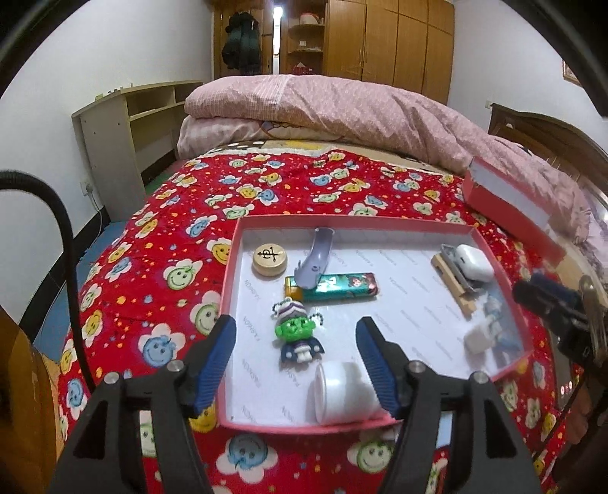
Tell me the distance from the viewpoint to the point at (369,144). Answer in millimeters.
597 mm
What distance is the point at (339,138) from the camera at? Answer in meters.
0.600 m
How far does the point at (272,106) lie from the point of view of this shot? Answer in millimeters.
542 mm
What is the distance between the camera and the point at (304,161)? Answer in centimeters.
43.1 cm
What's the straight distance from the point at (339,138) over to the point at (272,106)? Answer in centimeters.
21.3 cm
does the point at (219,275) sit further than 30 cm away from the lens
no
